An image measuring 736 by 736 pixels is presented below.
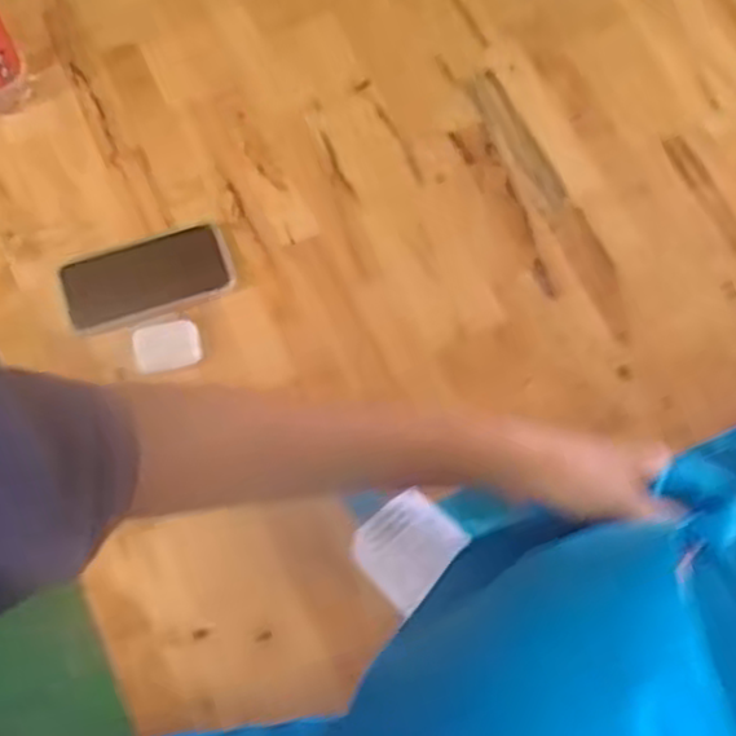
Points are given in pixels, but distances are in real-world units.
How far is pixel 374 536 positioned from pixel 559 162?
16.22 inches

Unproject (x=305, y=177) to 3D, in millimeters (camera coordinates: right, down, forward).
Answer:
(-55, -166, 892)

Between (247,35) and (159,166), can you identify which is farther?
(247,35)

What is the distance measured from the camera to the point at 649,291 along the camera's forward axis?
32.73 inches

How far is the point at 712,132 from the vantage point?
0.91m

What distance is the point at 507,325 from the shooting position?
2.699 feet

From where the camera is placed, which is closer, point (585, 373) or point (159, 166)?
point (585, 373)

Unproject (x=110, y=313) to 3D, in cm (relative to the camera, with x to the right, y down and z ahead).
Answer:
(-22.1, -4.1, 83.0)

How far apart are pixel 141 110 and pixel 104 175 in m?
0.09

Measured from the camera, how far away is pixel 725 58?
964 millimetres

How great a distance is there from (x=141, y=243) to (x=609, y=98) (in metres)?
0.46

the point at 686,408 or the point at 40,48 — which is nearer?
the point at 686,408

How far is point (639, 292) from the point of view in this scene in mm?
832

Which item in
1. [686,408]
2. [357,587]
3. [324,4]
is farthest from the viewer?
[324,4]

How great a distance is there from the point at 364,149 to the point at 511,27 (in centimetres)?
20.8

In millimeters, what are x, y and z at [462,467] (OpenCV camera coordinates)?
(54, 58, 520)

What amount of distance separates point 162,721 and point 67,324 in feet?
1.18

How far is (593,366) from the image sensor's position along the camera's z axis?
2.620 feet

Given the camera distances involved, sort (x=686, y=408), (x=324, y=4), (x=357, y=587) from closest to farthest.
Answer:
(x=357, y=587)
(x=686, y=408)
(x=324, y=4)

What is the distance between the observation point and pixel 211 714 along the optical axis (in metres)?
0.67

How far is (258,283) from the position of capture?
83.5 cm

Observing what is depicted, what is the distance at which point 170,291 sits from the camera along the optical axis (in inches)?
32.70

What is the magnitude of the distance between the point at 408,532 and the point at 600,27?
56.7cm
